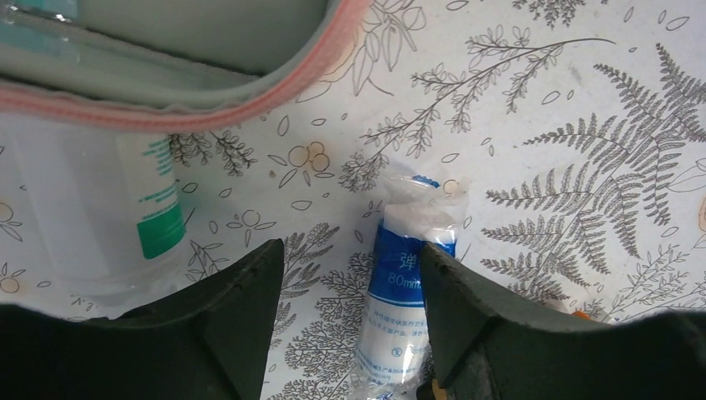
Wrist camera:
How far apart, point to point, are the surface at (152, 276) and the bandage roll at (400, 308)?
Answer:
100 millimetres
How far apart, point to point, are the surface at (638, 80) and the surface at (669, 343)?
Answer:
174 millimetres
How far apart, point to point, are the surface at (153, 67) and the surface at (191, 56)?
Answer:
15 millimetres
